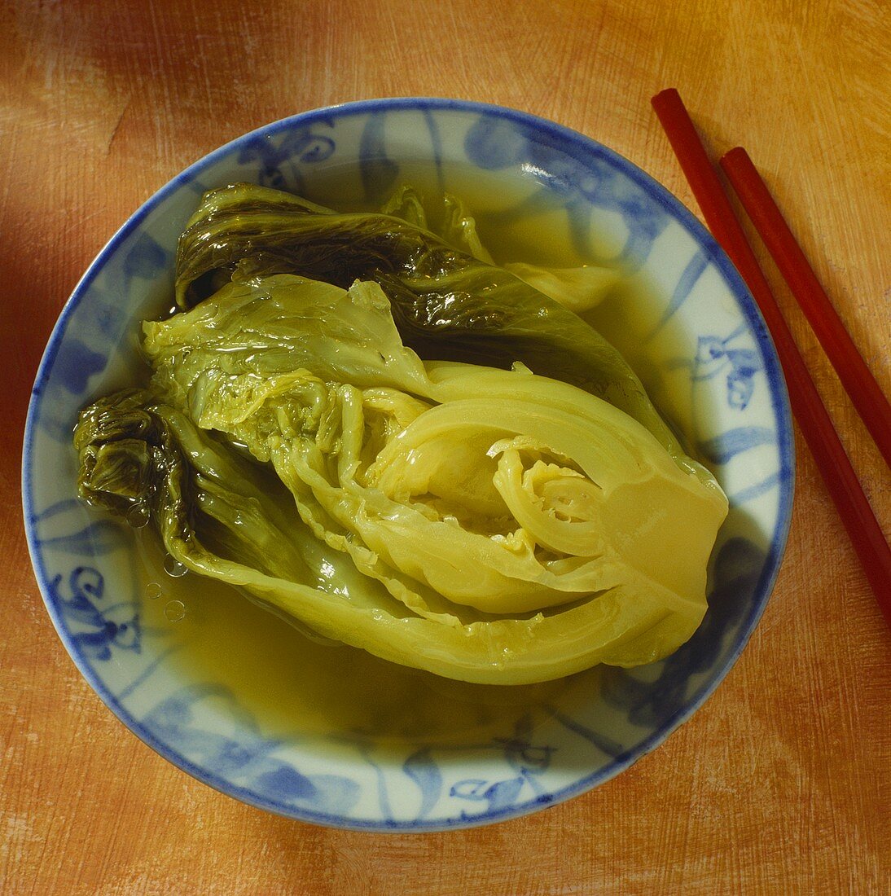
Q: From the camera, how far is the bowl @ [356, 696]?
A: 0.327m
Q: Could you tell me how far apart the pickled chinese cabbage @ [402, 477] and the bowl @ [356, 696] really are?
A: 0.067m
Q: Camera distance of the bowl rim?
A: 0.313m
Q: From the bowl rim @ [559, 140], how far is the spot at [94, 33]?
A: 0.148m
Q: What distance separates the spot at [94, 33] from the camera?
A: 0.364m
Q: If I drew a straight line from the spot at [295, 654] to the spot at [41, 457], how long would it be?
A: 0.084m
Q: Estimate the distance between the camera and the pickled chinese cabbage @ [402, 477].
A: 0.296m
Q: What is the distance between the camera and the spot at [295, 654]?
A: 0.330m
